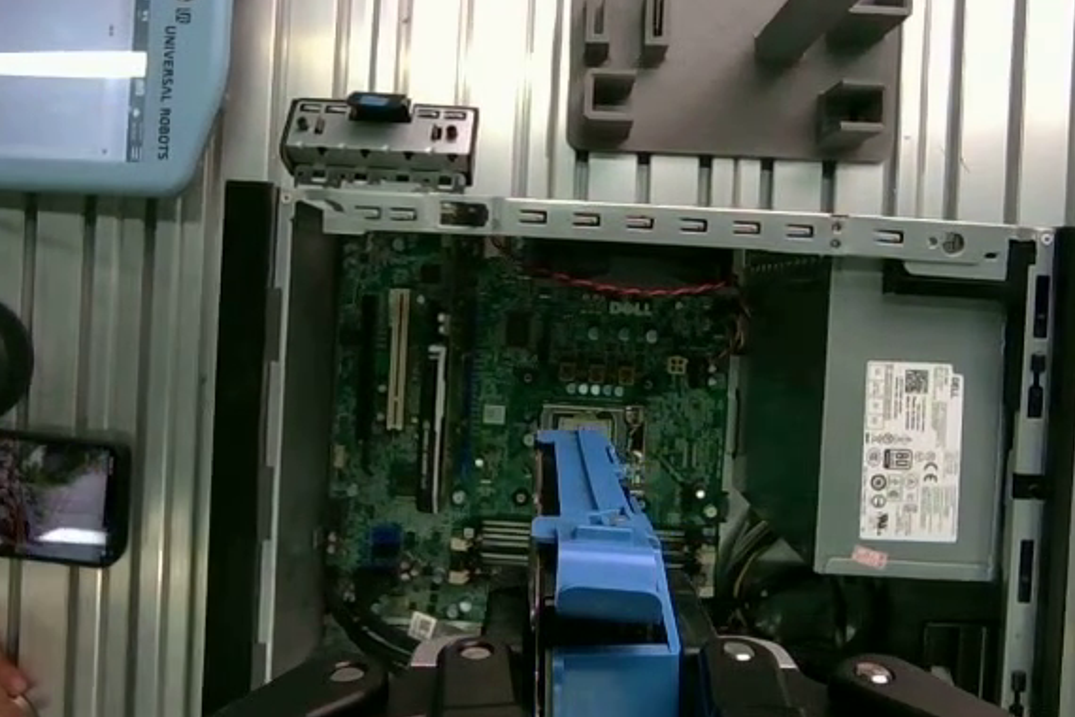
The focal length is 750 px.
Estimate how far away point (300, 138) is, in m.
0.34
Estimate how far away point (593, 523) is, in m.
0.15
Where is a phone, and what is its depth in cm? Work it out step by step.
Position in the image: (38, 497)
Edge pixels: (29, 558), (41, 434)
Apparent size = √((41 − 29)² + (558 − 434)²) = 125 px
Actual size ≈ 8.0 cm
Distance = focal length × actual size ÷ apparent size = 750 × 8.0 ÷ 125 = 48.0 cm
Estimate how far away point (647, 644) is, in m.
0.12
